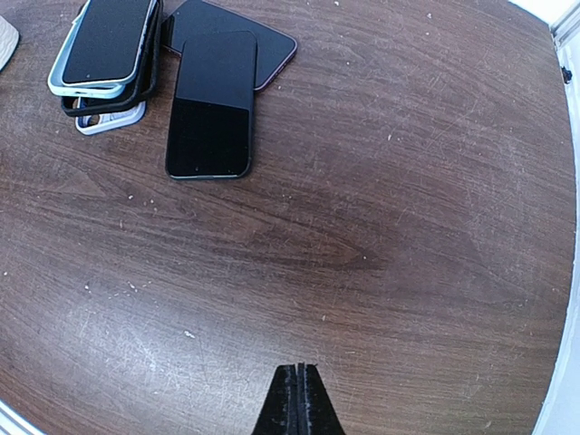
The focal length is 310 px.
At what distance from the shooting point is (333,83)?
0.858ft

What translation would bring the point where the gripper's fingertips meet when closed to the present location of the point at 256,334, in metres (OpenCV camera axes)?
(-0.031, 0.036, 0.129)

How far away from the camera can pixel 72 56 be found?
19.8cm

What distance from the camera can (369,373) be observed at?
8.57 inches

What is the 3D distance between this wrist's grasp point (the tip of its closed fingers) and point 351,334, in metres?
0.14

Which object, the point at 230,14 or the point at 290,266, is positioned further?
the point at 230,14

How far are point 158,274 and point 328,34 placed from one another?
274 mm

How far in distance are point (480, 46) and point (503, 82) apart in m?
0.05

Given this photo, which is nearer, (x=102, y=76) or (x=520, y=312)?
(x=102, y=76)

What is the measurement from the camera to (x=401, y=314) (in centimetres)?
22.7

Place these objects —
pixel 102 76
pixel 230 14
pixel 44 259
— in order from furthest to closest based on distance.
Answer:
pixel 230 14, pixel 44 259, pixel 102 76

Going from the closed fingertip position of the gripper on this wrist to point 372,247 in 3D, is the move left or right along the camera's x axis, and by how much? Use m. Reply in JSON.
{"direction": "right", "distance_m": 0.060}

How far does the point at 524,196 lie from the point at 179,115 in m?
0.34

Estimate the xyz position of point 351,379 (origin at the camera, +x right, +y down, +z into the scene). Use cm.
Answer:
(4.5, 12.9, 21.7)

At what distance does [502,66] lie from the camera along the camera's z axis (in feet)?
0.91

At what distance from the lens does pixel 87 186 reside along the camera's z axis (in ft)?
0.78

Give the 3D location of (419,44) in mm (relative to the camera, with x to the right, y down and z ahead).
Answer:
(133, -183, 276)

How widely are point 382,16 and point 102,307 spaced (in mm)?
402

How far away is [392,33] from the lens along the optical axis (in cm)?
27.7

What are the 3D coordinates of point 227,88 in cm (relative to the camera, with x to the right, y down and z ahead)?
(-5.8, -11.0, 24.7)

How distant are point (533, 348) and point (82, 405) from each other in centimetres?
43.8

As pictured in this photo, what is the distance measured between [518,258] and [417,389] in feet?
0.51

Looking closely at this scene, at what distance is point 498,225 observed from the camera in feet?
0.80

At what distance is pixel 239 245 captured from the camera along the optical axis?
23.4 centimetres

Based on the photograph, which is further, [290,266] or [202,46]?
[202,46]

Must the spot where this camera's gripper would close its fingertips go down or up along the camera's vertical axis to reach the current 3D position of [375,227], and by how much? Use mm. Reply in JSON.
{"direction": "up", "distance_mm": 46}

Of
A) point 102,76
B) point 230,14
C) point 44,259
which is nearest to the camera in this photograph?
point 102,76
